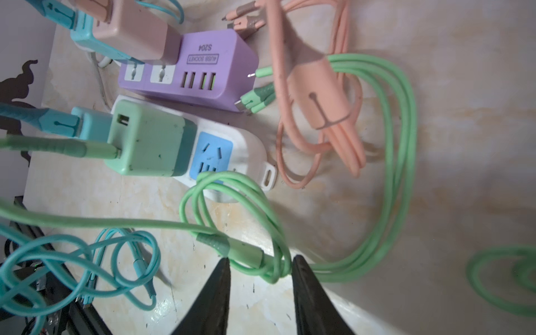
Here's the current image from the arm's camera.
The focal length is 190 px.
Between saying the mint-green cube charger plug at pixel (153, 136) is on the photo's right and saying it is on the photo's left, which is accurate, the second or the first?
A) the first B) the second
B) the second
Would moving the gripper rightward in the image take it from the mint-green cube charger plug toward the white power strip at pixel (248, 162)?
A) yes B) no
A) yes
